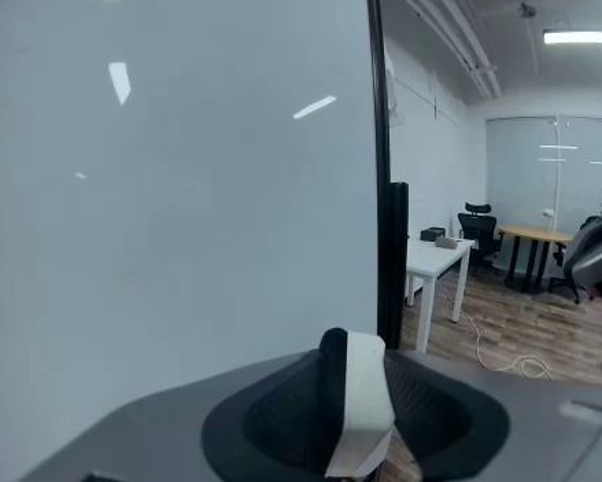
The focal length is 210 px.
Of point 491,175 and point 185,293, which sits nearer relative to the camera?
point 185,293

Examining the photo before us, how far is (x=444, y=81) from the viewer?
1855 mm

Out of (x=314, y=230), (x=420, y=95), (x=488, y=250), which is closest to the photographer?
(x=314, y=230)

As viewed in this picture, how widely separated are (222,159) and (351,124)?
0.363 ft

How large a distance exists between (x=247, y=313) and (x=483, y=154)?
378.5 cm

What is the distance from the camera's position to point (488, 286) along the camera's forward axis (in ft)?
6.102

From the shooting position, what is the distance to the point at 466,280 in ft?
6.856

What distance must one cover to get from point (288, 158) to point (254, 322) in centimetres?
11.3

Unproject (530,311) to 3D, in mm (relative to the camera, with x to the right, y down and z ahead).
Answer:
(2270, 712, 1233)

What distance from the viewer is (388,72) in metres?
0.206

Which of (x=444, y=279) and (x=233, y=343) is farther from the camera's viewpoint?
(x=444, y=279)

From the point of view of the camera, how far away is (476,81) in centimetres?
173.3

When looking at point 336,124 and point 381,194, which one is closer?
point 336,124

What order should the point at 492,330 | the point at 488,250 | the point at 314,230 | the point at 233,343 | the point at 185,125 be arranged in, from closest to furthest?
the point at 185,125 → the point at 233,343 → the point at 314,230 → the point at 492,330 → the point at 488,250

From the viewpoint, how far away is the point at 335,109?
0.149 meters

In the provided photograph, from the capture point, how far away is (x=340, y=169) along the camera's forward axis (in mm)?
161

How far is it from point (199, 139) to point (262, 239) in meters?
0.069

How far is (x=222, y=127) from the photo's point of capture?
111mm

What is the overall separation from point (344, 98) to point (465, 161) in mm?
3292

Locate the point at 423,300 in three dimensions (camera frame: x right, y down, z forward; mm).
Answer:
(679, 337, 1005)

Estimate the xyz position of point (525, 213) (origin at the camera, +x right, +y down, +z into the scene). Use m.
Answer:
(3.111, -0.444, 1.855)

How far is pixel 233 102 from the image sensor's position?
0.365ft

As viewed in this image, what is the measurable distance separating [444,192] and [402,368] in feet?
8.672
